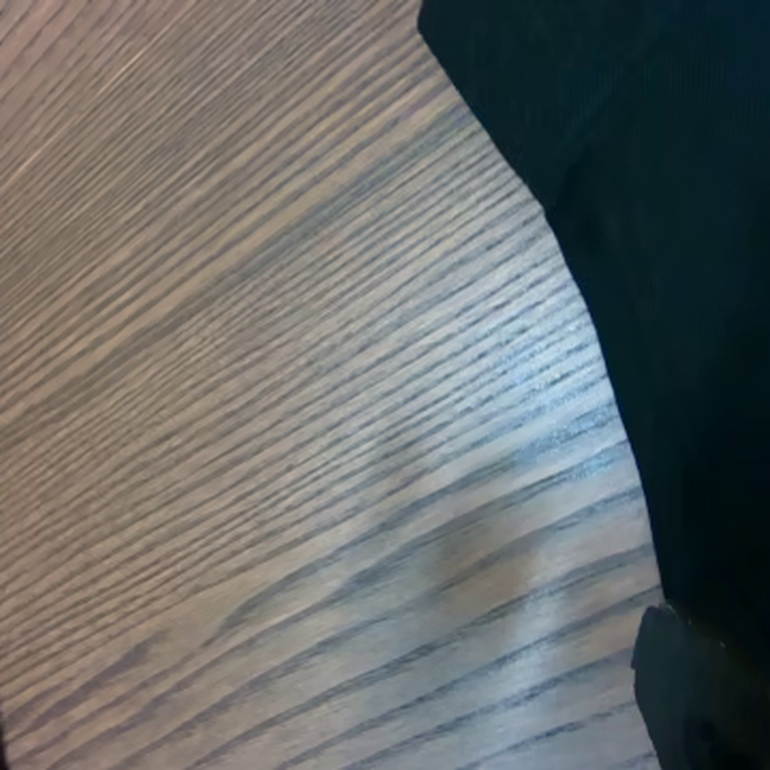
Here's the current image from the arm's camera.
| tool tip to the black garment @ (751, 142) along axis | 8.4 cm |
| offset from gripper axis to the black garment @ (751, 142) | 9.4 cm right, 5.7 cm up |
